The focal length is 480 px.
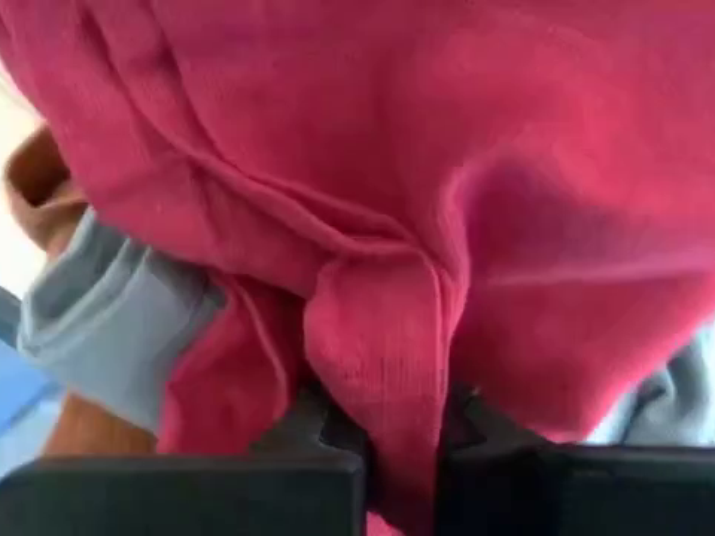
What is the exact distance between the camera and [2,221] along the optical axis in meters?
0.179

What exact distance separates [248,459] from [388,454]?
0.041 meters

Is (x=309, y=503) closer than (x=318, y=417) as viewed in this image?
Yes

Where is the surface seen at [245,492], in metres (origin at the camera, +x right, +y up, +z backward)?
(-0.008, -0.016, -0.035)

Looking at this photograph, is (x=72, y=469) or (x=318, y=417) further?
(x=318, y=417)

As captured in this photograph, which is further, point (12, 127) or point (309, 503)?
point (12, 127)

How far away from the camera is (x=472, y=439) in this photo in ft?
0.205

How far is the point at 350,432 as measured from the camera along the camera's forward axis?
0.064m

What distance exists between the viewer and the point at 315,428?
0.211 feet

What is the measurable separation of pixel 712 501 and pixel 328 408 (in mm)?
45

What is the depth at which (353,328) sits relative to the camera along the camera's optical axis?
7.6 cm

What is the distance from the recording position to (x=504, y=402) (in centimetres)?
10.3

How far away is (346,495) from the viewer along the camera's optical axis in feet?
0.116

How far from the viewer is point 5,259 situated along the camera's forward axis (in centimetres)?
18.6

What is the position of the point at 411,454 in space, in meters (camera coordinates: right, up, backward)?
(0.008, -0.028, -0.073)

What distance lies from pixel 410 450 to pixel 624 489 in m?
0.040
